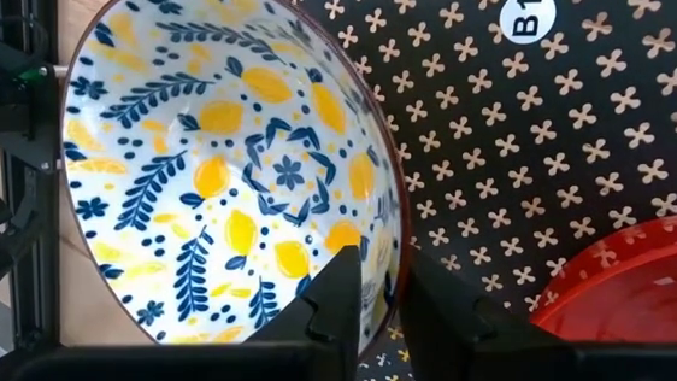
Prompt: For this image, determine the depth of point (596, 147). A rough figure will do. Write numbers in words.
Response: one hundred seventeen millimetres

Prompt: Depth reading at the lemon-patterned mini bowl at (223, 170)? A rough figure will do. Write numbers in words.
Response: one hundred fifty-six millimetres

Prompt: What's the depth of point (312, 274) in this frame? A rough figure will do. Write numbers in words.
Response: one hundred forty-seven millimetres

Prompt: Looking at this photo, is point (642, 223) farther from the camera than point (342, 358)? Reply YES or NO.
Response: YES

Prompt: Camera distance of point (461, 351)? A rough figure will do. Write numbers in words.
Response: sixty-one millimetres

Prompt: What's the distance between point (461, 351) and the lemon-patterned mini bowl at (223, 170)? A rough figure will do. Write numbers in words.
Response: one hundred twenty millimetres

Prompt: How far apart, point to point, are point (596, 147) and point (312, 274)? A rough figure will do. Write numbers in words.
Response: one hundred three millimetres

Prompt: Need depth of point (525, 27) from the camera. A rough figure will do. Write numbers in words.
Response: one hundred sixteen millimetres

